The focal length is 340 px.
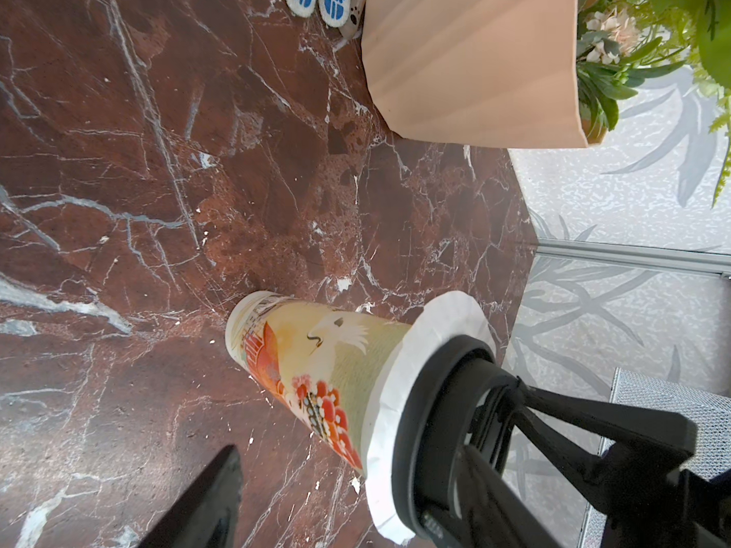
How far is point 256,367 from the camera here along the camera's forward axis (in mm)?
231

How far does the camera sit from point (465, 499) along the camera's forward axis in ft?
0.300

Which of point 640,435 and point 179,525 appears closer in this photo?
point 179,525

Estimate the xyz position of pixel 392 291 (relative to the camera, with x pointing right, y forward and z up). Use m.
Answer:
(0.032, 0.425, -0.019)

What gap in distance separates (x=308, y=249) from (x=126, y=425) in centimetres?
18.0

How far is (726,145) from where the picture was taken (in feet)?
1.725

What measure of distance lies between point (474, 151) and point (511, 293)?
0.349 m

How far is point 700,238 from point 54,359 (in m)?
0.978

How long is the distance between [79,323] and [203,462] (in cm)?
13.8

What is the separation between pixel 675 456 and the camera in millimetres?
153

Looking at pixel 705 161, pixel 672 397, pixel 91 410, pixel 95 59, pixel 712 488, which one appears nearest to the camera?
pixel 712 488

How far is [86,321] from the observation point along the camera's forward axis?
194 millimetres

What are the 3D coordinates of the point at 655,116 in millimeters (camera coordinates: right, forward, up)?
(426, 527, 219)

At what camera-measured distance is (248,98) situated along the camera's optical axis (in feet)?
0.814

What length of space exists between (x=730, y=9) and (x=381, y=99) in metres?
0.234

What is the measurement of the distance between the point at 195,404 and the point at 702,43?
41.2 centimetres

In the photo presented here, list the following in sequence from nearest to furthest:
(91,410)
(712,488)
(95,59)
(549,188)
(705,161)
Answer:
(712,488) < (95,59) < (91,410) < (705,161) < (549,188)

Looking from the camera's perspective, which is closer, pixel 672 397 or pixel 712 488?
pixel 712 488

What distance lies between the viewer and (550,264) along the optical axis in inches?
35.28

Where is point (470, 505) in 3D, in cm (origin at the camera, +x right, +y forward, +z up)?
(2.6, 8.8, -5.4)

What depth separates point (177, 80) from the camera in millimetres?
211

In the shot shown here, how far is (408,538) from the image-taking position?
0.511 ft

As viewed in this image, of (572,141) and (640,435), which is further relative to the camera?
(572,141)
